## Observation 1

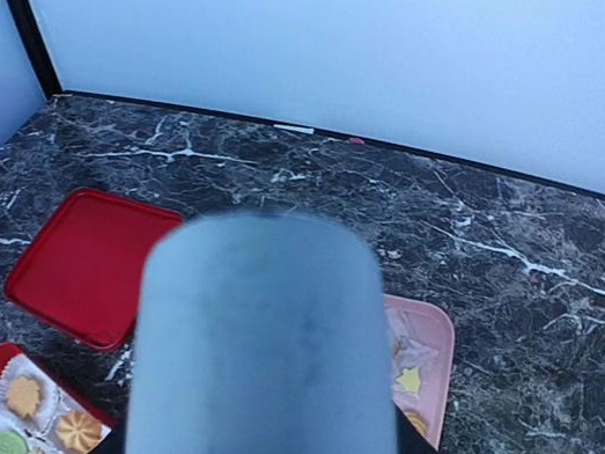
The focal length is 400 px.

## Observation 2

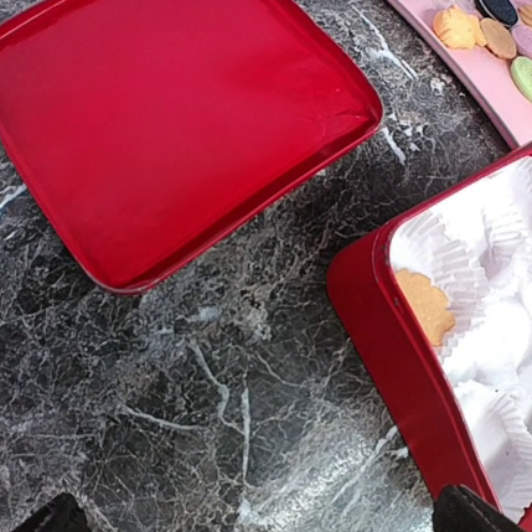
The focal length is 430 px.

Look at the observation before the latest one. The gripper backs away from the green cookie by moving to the right.
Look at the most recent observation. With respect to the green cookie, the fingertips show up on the left side of the frame.
